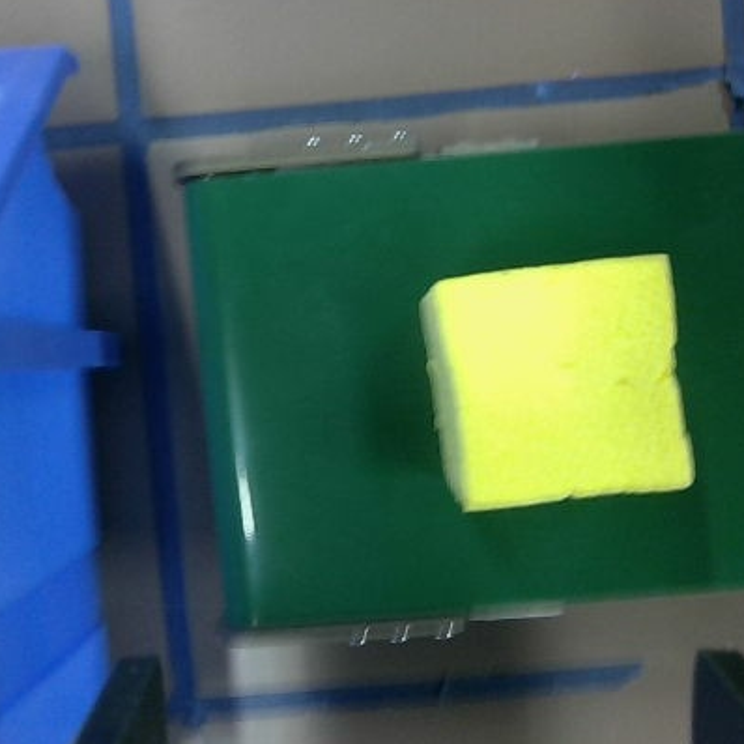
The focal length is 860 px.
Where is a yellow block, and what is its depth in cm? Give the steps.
Location: (561, 382)
Edge pixels: (432, 399), (675, 370)
Size in the image = √((675 − 432)² + (399 − 370)²) = 245 px
Physical size ≈ 7.3 cm
Distance = focal length × physical size ÷ size in the image = 860 × 7.3 ÷ 245 = 25.6 cm
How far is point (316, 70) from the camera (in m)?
0.350
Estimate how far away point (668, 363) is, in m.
0.257
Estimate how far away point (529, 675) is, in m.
0.350
